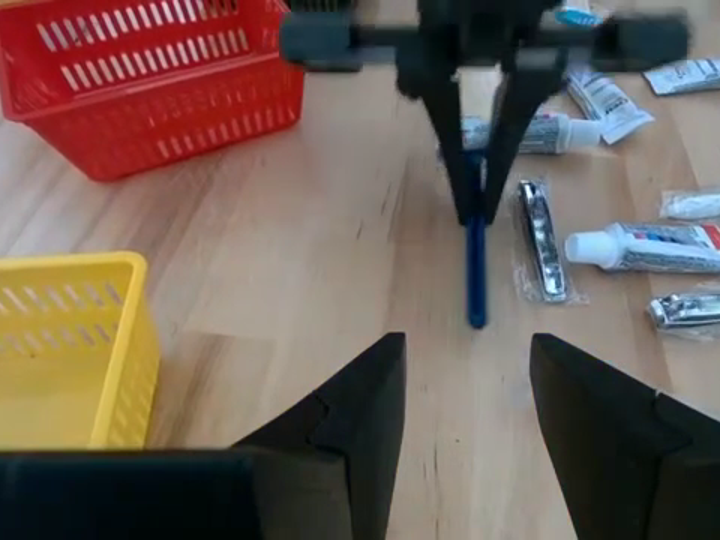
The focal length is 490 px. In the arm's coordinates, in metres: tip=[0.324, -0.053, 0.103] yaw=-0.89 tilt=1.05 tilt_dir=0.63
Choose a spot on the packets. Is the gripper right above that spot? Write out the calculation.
Packets: pixel (539, 237)
Spot straight below the gripper: (432, 496)
Gap right in the picture ≈ 0.058 m
Gap up in the picture ≈ 0.128 m
Picture right, in the arm's axes = (cos(yaw), sin(yaw)) = (cos(-0.89), sin(-0.89)) = (0.629, -0.777)
Picture up, in the arm's axes = (-sin(yaw), cos(yaw)) = (0.777, 0.629)
Move = gap right * picture right + gap up * picture up = 0.058 * (0.629, -0.777) + 0.128 * (0.777, 0.629) = (0.136, 0.035) m
Goal = tip + move = (0.324, -0.053) + (0.136, 0.035) = (0.460, -0.018) m
Distance to move = sqrt(0.136^2 + 0.035^2) = 0.140 m
Lined up (within 0.02 m)? 0.140 >= 0.02, so no
